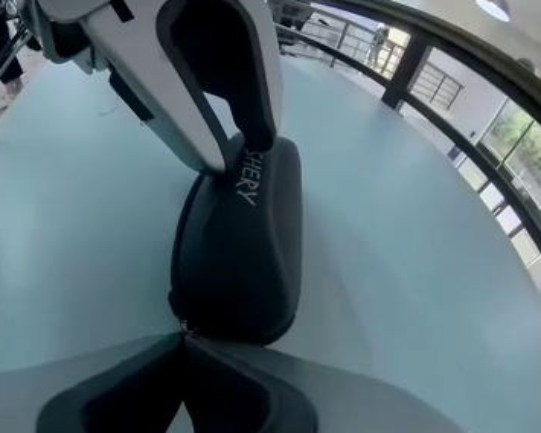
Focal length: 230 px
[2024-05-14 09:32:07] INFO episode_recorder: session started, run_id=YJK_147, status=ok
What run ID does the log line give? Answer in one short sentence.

The run ID is YJK_147.

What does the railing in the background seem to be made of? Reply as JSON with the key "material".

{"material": "metal"}

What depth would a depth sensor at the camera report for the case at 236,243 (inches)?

The depth is 4.5 inches.

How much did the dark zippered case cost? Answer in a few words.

I can't tell from the photo.

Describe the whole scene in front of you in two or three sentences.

A dark, rounded case with light lettering lies on a smooth, pale blue-green surface, between gripper parts at the top and bottom of the view. Beyond the surface there is a bright indoor space with railings, a ceiling lamp and windows with greenery outside.

